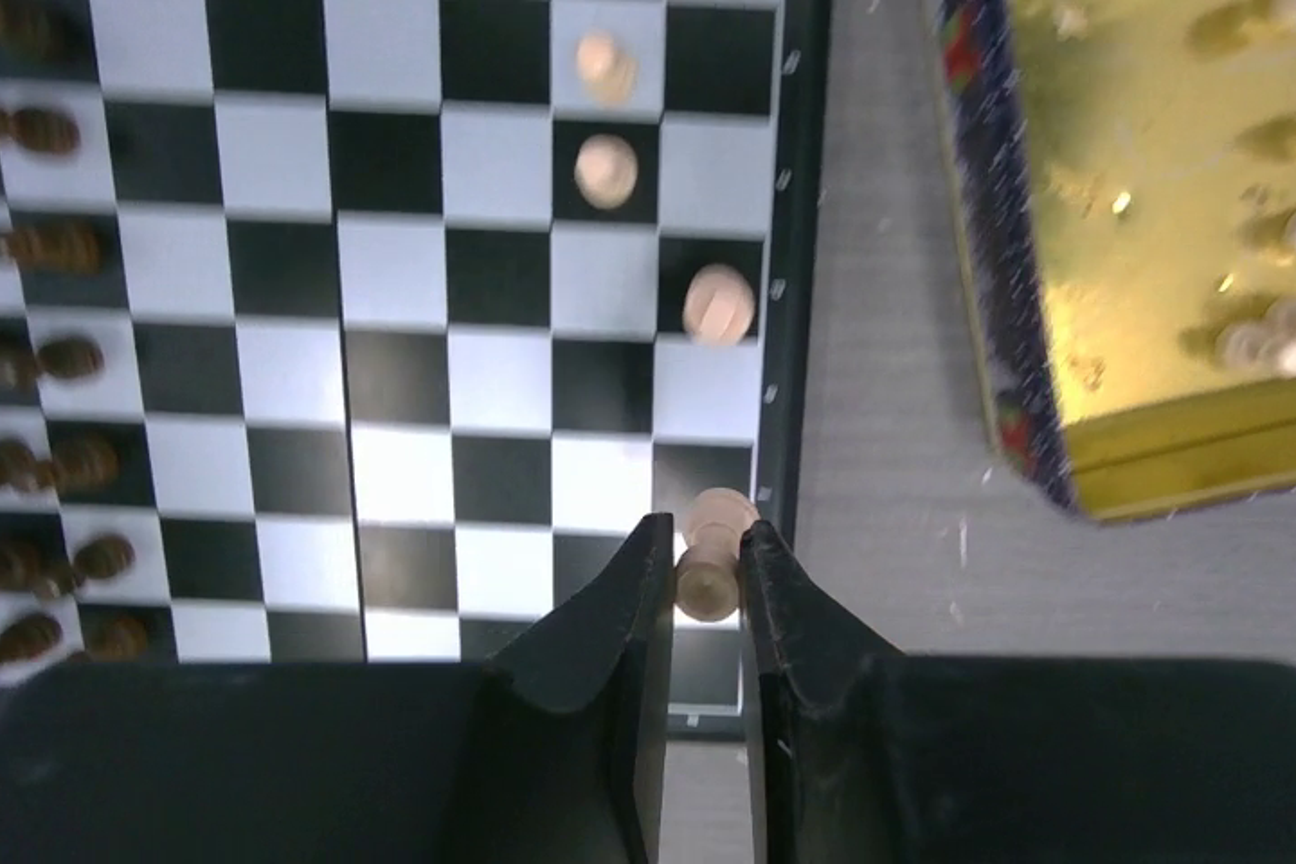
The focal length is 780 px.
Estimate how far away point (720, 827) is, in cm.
29.8
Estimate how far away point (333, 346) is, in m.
0.237
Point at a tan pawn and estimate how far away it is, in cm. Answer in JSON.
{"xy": [720, 297], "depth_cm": 22.6}
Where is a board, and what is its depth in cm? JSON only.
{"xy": [407, 396], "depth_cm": 24.0}
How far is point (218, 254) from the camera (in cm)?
23.0
